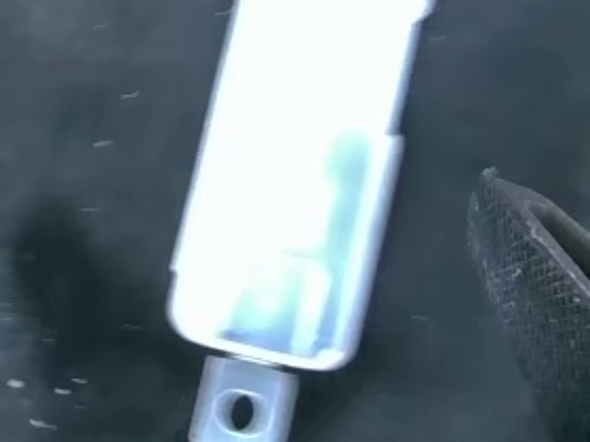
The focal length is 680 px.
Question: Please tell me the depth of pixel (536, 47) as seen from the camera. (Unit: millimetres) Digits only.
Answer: 164

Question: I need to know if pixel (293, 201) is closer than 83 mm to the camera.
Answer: No

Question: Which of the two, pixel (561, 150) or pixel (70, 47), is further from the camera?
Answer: pixel (561, 150)

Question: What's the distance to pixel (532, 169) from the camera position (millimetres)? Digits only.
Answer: 162

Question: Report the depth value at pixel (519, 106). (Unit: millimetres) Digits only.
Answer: 162

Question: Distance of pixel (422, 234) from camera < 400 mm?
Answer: Yes

